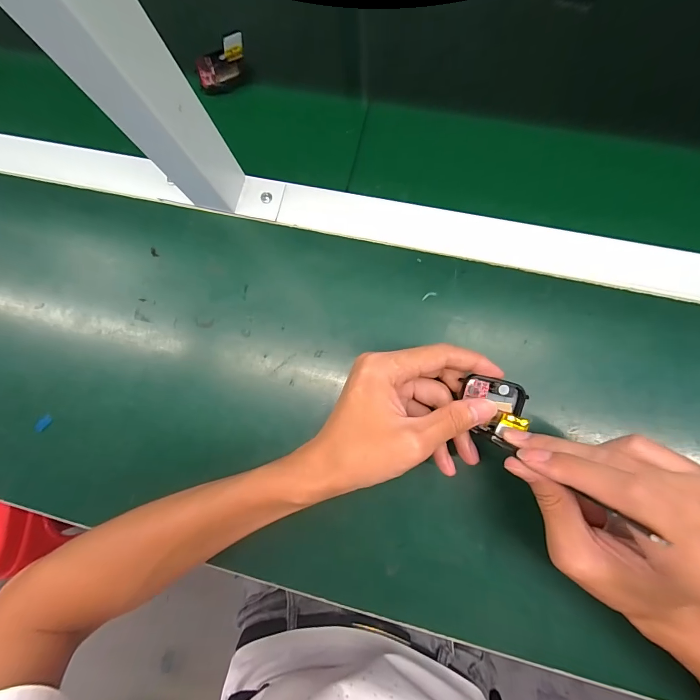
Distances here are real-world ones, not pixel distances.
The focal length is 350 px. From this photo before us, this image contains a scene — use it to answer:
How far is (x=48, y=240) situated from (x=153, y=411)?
19.3 cm

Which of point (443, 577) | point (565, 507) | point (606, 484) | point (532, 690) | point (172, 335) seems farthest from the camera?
point (532, 690)

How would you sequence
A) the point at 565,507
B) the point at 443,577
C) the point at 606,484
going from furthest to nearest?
1. the point at 443,577
2. the point at 565,507
3. the point at 606,484

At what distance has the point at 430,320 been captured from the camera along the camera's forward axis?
300 mm

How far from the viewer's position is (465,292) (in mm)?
298

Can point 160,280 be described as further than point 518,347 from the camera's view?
Yes

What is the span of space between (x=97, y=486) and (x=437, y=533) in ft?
0.970

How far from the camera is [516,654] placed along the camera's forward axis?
0.872 ft

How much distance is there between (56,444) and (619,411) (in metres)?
0.481

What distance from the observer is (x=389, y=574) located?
0.913ft

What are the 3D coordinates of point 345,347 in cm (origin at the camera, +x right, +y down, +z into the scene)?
(-0.4, -0.2, 30.3)

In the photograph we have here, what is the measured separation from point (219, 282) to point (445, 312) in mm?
203

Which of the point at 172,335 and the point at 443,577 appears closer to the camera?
the point at 443,577

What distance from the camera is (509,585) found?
27.1cm

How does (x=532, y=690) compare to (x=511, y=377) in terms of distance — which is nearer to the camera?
(x=511, y=377)

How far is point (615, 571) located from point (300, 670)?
1.137ft

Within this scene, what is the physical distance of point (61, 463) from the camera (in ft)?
1.030

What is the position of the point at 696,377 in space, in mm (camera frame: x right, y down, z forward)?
(272, 21, 274)

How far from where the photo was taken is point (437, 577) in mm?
276

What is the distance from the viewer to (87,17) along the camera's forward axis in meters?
0.161

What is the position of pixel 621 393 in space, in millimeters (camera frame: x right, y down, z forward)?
(217, 35, 280)

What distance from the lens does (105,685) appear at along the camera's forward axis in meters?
0.879

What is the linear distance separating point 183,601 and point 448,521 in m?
1.083
